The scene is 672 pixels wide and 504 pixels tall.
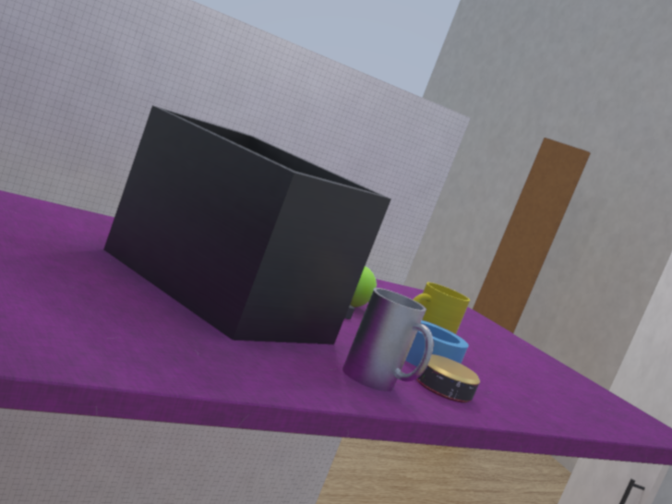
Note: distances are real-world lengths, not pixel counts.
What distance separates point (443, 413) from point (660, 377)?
3.483ft

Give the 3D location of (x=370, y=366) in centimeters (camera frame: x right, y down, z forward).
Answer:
(4.3, 14.3, 108.2)

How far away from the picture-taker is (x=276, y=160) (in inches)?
51.60

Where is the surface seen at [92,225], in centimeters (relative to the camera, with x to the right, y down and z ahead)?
(-38.4, -4.2, 136.3)

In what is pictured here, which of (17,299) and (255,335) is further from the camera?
(255,335)

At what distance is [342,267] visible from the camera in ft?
3.812

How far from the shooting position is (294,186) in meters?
1.038

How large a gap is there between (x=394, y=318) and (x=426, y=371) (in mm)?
140

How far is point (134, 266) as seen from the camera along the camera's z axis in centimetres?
119.8

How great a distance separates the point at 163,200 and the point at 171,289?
124mm

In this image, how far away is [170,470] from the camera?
6.378 ft

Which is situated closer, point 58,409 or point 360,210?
point 58,409

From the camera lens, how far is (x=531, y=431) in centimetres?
116.6

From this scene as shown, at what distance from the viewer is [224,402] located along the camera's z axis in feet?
2.835

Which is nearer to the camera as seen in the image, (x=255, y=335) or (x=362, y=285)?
(x=255, y=335)

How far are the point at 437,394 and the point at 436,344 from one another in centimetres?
11.2

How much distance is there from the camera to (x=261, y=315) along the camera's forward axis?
42.65 inches

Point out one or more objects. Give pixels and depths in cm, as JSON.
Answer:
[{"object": "can", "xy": [450, 379], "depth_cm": 115.6}, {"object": "mug", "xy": [387, 342], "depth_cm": 107.5}]
